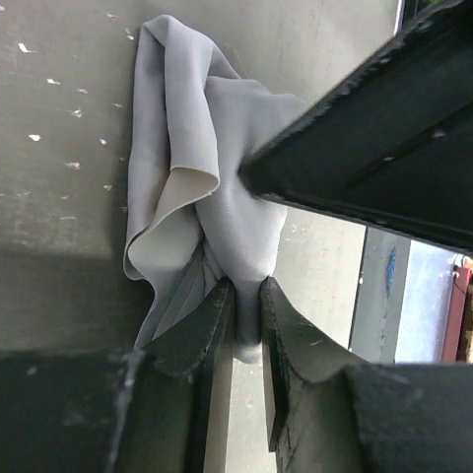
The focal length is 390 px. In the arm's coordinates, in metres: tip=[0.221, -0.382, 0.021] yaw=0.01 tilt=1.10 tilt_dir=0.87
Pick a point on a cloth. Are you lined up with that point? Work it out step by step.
Cloth: pixel (199, 231)
Where the gripper would land if lowered straight down: (224, 282)
Offset right in the picture: about -0.021 m
Offset up in the picture: about 0.023 m
Picture right, in the arm's axes = (cos(yaw), sin(yaw)) = (cos(0.01), sin(0.01)) = (1.000, 0.010)
Picture up, in the arm's axes = (-sin(yaw), cos(yaw)) = (-0.010, 1.000)
Move = offset right * picture right + offset up * picture up = -0.021 * (1.000, 0.010) + 0.023 * (-0.010, 1.000) = (-0.021, 0.023) m
Goal = tip + move = (0.221, -0.382) + (-0.021, 0.023) = (0.200, -0.359) m
Distance to move = sqrt((-0.021)^2 + 0.023^2) = 0.031 m
Lined up (within 0.02 m)? 0.031 >= 0.02, so no
